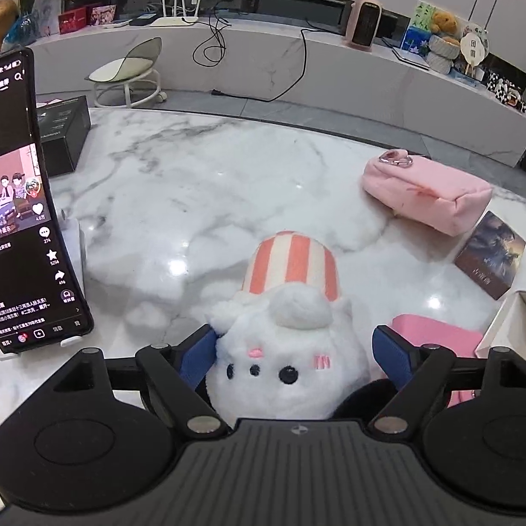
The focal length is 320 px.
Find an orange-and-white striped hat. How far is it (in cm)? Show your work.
Location: (288, 257)
Opposite edges: (250, 260), (336, 268)
Span in the image = √((336 − 250)² + (268 − 260)²) = 86 px
Real span ≈ 4.6 cm
Depth = focal length × real span ÷ span in the image = 320 × 4.6 ÷ 86 = 17.1 cm
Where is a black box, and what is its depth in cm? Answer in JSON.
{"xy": [62, 122], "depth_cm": 24.0}
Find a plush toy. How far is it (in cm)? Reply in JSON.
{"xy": [290, 357], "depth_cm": 11.8}
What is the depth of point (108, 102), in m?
0.991
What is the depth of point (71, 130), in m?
0.245
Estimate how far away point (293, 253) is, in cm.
16.1
